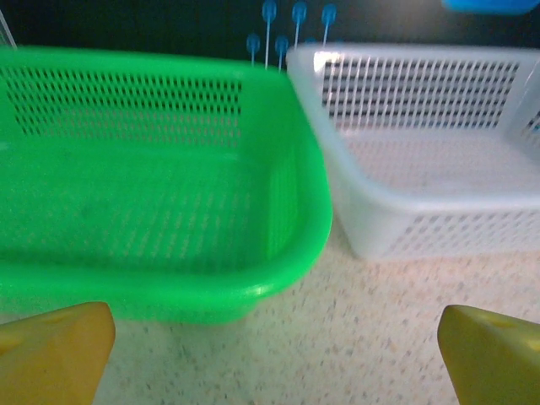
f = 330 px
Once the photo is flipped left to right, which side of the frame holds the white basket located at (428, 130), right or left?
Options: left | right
left
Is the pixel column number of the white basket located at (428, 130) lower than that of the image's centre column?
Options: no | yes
no
